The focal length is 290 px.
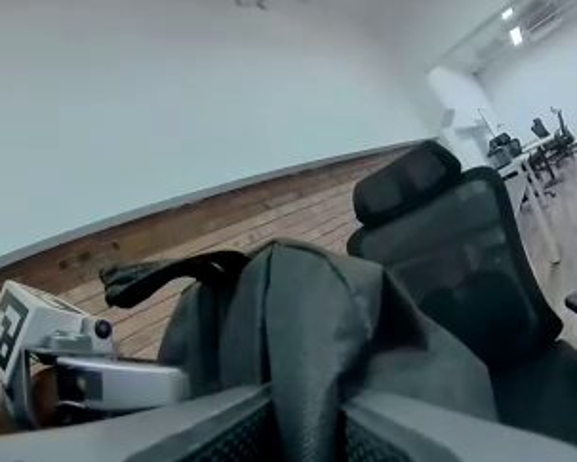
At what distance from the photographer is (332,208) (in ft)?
5.191

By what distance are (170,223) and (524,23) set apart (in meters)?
5.997

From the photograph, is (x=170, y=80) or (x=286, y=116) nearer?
(x=170, y=80)

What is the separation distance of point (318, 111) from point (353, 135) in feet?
0.880

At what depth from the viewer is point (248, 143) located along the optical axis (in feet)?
4.087

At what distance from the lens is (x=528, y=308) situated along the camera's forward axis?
61.8 cm

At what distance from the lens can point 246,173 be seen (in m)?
1.185

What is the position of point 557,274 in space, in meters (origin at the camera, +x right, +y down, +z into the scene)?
(1.846, 0.301, 1.512)

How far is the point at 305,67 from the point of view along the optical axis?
171.4cm

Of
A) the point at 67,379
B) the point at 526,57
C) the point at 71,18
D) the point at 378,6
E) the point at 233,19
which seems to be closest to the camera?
the point at 67,379

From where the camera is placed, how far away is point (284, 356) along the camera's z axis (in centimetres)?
10.1

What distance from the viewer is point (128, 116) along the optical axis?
0.984m

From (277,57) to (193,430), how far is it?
1.896 meters

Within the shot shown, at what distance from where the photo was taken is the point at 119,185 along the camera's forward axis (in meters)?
0.891

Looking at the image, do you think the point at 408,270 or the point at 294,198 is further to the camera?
the point at 294,198

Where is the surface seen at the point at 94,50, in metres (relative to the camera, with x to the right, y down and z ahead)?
(-0.832, -0.766, 0.984)

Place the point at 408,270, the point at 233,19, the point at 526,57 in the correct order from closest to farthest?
1. the point at 408,270
2. the point at 233,19
3. the point at 526,57

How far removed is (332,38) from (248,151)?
62.97 inches

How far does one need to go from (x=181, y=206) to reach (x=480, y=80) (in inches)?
215.70

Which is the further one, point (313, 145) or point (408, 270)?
point (313, 145)

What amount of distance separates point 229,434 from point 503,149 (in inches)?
163.69

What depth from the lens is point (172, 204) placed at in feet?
3.296

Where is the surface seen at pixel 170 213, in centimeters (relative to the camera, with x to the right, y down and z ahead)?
(-45.7, -6.6, 107.4)
